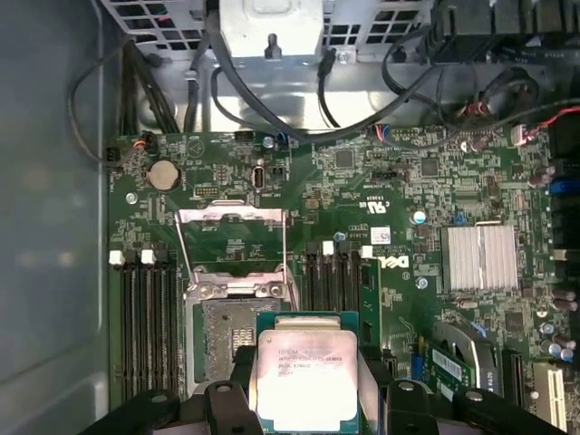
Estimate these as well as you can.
<question>Give me the range from the camera to the cpu cover at (x=230, y=238).
[a] 17 centimetres [b] 24 centimetres</question>
<answer>b</answer>
<question>depth of the point at (x=431, y=217)
[a] 24 centimetres [b] 50 centimetres [c] 6 centimetres [d] 12 centimetres</question>
<answer>a</answer>
<question>Give the depth of the point at (x=360, y=369) relative to the camera.
[a] 32 centimetres [b] 15 centimetres</question>
<answer>b</answer>
<question>Now find how far the cpu cover at (x=230, y=238) is from the point at (x=360, y=369).
[a] 26 centimetres [b] 13 centimetres [c] 18 centimetres</question>
<answer>b</answer>
<question>How far are the point at (x=28, y=259) and the point at (x=431, y=217) from each other?
[a] 65 centimetres [b] 23 centimetres [c] 14 centimetres [d] 39 centimetres</question>
<answer>b</answer>
<question>Find the distance between the point at (x=52, y=285) and the camera.
[a] 19 centimetres [b] 2 centimetres [c] 9 centimetres [d] 4 centimetres</question>
<answer>a</answer>
<question>I want to know how far the point at (x=37, y=185) is from the point at (x=52, y=285).
[a] 2 centimetres [b] 5 centimetres [c] 1 centimetre</question>
<answer>b</answer>
<question>Camera-to-point at (x=28, y=259) range?
[a] 17 centimetres [b] 24 centimetres</question>
<answer>a</answer>
